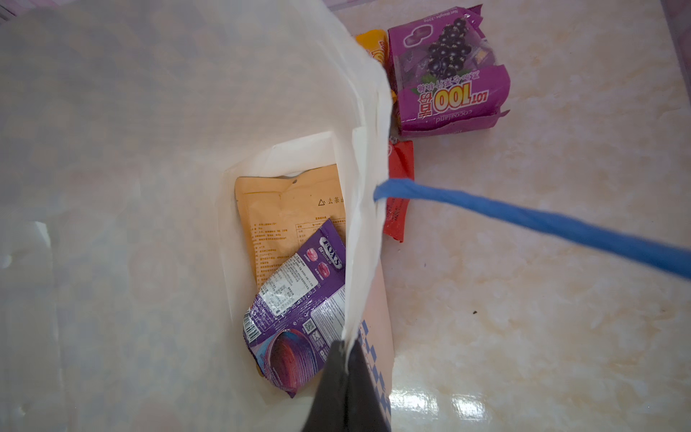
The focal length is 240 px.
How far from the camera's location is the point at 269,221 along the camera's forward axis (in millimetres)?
339

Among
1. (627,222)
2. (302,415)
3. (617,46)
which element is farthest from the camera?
(617,46)

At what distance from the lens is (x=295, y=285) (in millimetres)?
280

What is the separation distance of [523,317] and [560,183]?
168mm

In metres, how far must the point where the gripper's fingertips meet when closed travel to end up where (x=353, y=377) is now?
0.022

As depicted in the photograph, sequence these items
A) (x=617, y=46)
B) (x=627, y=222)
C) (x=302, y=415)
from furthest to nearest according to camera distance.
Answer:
(x=617, y=46)
(x=627, y=222)
(x=302, y=415)

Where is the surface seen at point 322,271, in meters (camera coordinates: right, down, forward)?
(-0.025, 0.062, 0.287)

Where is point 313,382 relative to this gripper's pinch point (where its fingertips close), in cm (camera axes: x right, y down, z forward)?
(-3.3, 12.5, 17.9)

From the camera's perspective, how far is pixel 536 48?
1.159 ft

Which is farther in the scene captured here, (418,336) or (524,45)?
(524,45)

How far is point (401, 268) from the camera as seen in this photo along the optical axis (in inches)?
13.37

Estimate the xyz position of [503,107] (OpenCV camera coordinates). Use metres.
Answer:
(0.230, -0.148, 0.348)

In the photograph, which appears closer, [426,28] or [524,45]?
[426,28]

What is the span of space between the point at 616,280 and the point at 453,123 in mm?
254

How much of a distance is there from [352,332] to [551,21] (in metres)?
0.510

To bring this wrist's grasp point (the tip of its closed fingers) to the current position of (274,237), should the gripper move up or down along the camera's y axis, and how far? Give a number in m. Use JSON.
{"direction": "up", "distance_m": 0.024}

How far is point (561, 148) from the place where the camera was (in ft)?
1.049

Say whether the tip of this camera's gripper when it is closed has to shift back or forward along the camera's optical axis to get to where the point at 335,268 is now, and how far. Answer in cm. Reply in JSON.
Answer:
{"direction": "forward", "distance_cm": 19.4}

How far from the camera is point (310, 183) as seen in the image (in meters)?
0.336

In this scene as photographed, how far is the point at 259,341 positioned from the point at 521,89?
0.468m

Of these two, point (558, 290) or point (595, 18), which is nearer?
point (558, 290)

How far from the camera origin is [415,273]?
0.333 metres

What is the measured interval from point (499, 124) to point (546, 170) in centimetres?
8.4

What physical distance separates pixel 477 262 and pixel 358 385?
0.989ft

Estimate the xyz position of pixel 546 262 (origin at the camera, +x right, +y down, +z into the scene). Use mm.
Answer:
(251, 53, 299)

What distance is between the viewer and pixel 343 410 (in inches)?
2.50

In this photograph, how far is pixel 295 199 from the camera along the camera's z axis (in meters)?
0.335
